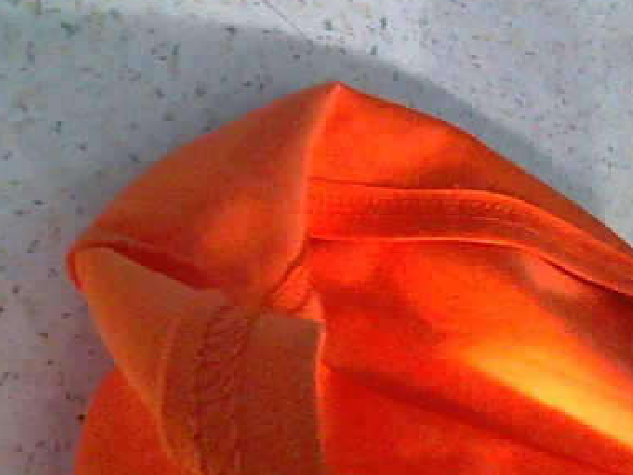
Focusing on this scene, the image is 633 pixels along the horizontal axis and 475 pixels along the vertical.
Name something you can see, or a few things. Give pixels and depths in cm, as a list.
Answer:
- shirt (492, 363): 20.8 cm

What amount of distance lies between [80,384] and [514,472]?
0.134 meters

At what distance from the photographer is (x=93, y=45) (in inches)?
7.23

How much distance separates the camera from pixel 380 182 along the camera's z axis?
215 mm

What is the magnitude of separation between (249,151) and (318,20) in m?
0.084

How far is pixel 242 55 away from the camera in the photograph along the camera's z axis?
8.35 inches

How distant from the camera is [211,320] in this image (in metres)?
0.089

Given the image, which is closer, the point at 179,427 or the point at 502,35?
the point at 179,427

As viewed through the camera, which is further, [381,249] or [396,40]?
[396,40]

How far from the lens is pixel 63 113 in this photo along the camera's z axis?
0.179 metres

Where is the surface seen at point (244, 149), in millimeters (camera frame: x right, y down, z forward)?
(-19, -22, 169)

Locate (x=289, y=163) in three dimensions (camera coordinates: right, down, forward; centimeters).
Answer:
(-0.7, -1.9, 17.1)

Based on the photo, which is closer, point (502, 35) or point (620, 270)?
point (620, 270)

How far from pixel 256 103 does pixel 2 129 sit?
0.078 meters

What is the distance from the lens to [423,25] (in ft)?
0.854

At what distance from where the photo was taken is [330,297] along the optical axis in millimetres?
209

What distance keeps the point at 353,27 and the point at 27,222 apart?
0.438 ft

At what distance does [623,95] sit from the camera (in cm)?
35.4
